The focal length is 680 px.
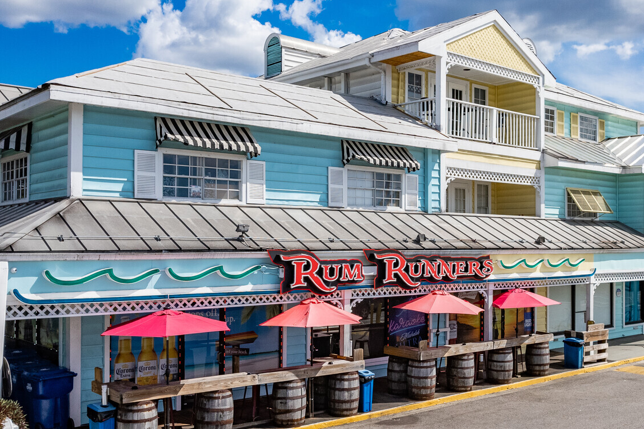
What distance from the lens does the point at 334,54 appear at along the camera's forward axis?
26.0m

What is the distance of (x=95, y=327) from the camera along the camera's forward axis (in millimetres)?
14156

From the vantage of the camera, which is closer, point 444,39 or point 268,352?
point 268,352

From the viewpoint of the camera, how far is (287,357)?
54.2 feet

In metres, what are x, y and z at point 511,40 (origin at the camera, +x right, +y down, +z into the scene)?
(6.30, -5.81, 22.17)

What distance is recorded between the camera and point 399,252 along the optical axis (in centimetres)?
1550

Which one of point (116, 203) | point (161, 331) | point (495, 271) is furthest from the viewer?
point (495, 271)

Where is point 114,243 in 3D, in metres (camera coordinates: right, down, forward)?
(-3.56, 0.51, 12.39)

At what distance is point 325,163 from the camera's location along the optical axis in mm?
17455

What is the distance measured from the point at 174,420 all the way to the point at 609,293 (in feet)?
57.2

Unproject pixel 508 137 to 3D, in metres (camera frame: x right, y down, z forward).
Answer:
(6.26, -2.59, 22.22)

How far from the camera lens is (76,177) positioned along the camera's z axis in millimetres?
14233

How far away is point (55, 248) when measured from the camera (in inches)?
456

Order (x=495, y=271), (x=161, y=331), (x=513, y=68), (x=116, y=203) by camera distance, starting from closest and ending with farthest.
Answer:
(x=161, y=331), (x=116, y=203), (x=495, y=271), (x=513, y=68)

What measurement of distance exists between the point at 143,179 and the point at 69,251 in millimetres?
3795

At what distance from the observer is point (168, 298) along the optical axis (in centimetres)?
1252

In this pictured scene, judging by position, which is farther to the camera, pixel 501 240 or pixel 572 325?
pixel 572 325

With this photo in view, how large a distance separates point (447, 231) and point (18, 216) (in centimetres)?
1006

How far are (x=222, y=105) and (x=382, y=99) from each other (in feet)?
23.9

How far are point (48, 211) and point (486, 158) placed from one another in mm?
12792

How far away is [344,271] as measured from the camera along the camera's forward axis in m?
14.4

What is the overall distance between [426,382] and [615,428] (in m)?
4.41

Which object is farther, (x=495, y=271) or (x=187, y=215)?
(x=495, y=271)
